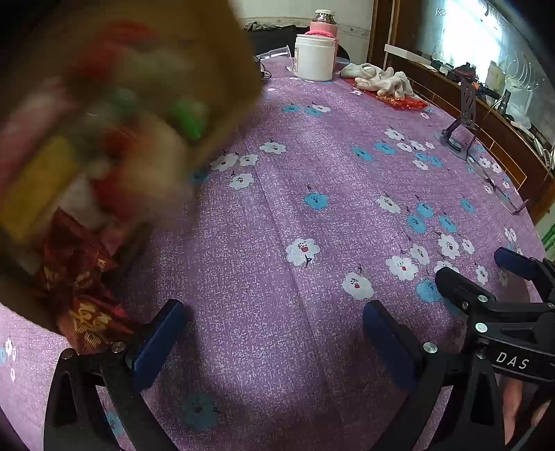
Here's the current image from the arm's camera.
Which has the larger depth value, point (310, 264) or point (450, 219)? point (450, 219)
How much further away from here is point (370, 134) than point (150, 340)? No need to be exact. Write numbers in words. six inches
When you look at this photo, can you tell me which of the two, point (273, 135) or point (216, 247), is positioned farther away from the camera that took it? point (273, 135)
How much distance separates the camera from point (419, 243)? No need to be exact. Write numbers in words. five inches
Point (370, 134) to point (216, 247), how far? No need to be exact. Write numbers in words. nine inches
